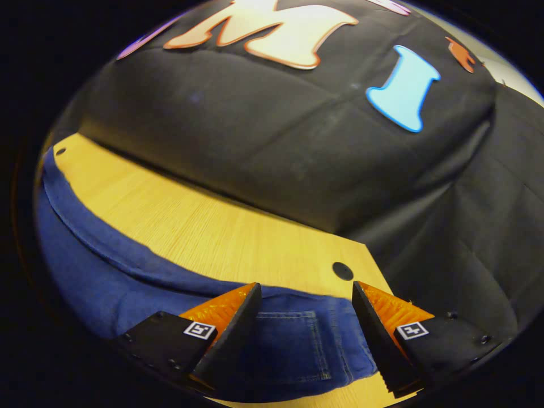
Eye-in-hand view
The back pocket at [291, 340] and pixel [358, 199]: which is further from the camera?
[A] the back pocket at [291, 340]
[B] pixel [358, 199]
B
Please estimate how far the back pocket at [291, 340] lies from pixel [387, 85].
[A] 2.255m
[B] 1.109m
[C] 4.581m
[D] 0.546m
D
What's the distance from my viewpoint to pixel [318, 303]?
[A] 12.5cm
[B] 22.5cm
B
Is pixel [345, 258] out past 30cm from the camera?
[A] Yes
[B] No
A
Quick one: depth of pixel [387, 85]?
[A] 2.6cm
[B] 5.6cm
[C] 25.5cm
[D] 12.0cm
C
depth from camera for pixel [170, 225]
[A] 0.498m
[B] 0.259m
B
